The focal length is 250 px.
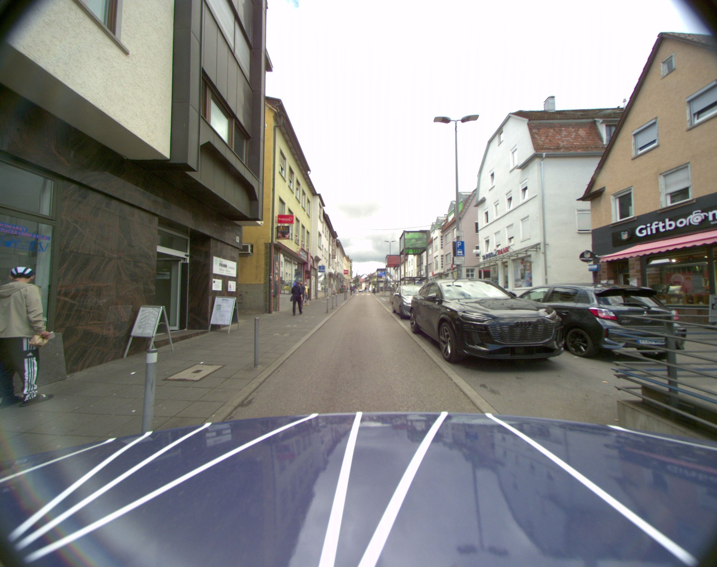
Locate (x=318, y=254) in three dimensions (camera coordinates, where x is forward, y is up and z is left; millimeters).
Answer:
(22970, 2864, 3779)

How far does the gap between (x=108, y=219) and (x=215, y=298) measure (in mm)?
3663

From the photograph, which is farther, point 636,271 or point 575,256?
point 575,256

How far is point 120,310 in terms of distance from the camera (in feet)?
16.1

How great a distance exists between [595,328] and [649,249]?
9385 millimetres

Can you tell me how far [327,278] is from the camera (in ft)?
110

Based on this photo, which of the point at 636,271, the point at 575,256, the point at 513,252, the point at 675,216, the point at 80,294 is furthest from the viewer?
the point at 513,252

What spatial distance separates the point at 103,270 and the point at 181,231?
3.37 metres

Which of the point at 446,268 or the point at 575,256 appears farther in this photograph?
the point at 446,268

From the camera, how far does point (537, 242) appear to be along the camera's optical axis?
58.7 feet

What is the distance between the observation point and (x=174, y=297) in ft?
24.8

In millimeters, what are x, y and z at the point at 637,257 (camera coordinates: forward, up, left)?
(9623, 1106, -10592)

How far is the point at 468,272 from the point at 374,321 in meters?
29.9

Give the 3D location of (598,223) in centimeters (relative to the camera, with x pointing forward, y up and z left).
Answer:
(1323, 328, -1252)

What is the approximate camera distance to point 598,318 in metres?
4.71

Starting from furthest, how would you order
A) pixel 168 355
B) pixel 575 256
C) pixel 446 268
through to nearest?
pixel 446 268, pixel 575 256, pixel 168 355

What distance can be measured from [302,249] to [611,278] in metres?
17.6

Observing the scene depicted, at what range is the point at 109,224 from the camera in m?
4.71

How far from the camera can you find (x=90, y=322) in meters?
4.36

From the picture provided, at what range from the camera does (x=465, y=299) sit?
22.3 ft

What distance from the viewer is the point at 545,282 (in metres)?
17.2

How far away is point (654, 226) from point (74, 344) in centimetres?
1845
